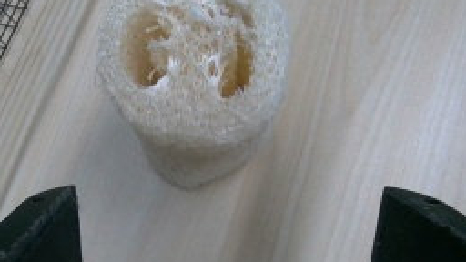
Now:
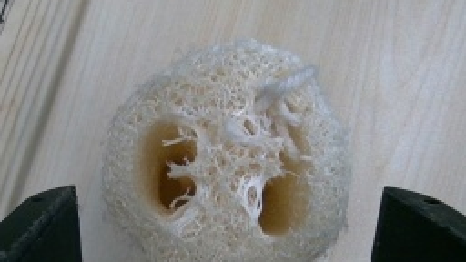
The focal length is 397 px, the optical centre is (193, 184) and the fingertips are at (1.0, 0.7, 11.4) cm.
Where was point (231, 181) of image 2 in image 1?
[195, 53]
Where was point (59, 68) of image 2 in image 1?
[80, 24]
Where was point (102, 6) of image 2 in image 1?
out of view
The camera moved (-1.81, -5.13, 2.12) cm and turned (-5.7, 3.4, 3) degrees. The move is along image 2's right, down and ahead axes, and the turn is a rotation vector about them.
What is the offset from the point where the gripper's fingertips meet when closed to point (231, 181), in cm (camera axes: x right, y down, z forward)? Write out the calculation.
Match in image 1: (195, 53)
Lens distortion: small
Without the rotation = (195, 53) rotated by (5.7, -3.4, -3) degrees = (163, 8)
Shift in y = 8 - 181 = -173 px
Pixels from centre = 8 - 184 = -176 px
Depth = (focal length · move down - pixels from centre · move ahead) / shift = (397 · (-5.13) - (-176) · 2.12) / (-173) = (-2036.61 - (-373.12)) / (-173) = -1663.49 / (-173) = 9.6 cm
Right of the camera = (x - centre x) · depth / focal length = (231 - 193) · 9.6 / 397 = 0.9 cm
Down from the camera = (y - centre y) · depth / focal length = (181 - 184) · 9.6 / 397 = -0.1 cm
Offset = (right, down, depth) - fingertips = (0.9, -0.1, 9.6) - (1.0, 0.7, 11.4) = (-0.1, -0.8, -1.8) cm
If I closed now, would that point be between the fingertips? maybe
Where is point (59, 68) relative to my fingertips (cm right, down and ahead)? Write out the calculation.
Match in image 1: (80, 24)
Lens distortion: small
Without the rotation = (80, 24) rotated by (5.7, -3.4, -3) degrees = (38, -20)
Shift in y = -20 - 68 = -88 px
Pixels from centre = -20 - 184 = -204 px
Depth = (focal length · move down - pixels from centre · move ahead) / shift = (397 · (-5.13) - (-204) · 2.12) / (-88) = (-2036.61 - (-432.48)) / (-88) = -1604.13 / (-88) = 18.2 cm
Right of the camera = (x - centre x) · depth / focal length = (59 - 193) · 18.2 / 397 = -6.1 cm
Down from the camera = (y - centre y) · depth / focal length = (68 - 184) · 18.2 / 397 = -5.3 cm
Offset = (right, down, depth) - fingertips = (-6.1, -5.3, 18.2) - (1.0, 0.7, 11.4) = (-7.1, -6.0, 6.8) cm
If I closed now, would that point be between the fingertips? no
